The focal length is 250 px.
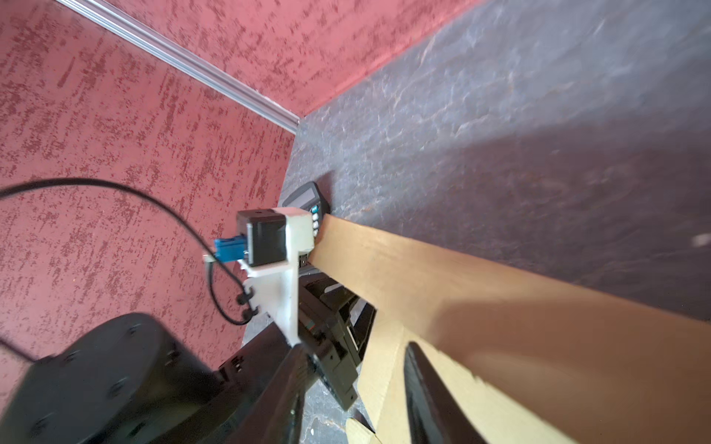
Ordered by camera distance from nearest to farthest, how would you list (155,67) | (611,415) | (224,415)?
(611,415) → (224,415) → (155,67)

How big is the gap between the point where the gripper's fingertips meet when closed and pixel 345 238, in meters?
0.079

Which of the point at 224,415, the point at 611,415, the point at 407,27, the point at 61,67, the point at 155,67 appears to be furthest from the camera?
the point at 155,67

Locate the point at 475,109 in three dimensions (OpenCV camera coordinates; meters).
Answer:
(0.141, -0.112, 0.282)

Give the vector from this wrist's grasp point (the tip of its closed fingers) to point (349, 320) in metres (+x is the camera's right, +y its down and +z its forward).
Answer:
(-0.001, 0.029, 0.108)

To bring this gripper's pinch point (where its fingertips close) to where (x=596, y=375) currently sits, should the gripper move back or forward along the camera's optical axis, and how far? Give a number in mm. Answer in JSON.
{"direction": "back", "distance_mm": 25}

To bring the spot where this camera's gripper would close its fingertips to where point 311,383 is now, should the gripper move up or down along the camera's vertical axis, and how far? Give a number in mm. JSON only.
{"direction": "down", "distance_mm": 68}

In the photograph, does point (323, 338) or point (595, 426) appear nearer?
point (595, 426)

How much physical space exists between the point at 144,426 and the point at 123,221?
564 mm

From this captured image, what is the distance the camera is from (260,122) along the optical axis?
27.85 inches

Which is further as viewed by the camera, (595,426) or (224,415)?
(224,415)

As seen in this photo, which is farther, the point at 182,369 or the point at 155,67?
the point at 155,67

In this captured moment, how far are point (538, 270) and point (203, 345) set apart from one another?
70.1 centimetres

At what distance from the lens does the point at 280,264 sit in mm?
168

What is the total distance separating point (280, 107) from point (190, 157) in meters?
0.266

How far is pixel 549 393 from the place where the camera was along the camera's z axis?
0.242ft

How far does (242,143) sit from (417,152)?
52.1 cm

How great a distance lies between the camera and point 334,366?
173 millimetres

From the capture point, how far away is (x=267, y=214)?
0.170m

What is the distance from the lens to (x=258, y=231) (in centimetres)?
15.9

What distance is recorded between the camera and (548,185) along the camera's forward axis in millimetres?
210

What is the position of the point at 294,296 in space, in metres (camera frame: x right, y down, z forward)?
(-0.040, 0.053, 0.175)

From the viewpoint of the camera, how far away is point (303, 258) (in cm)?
18.6

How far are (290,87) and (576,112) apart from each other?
580 mm

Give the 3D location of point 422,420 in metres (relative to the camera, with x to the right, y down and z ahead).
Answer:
(0.021, 0.056, 0.073)

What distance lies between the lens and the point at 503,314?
89mm

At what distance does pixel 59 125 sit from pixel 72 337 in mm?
376
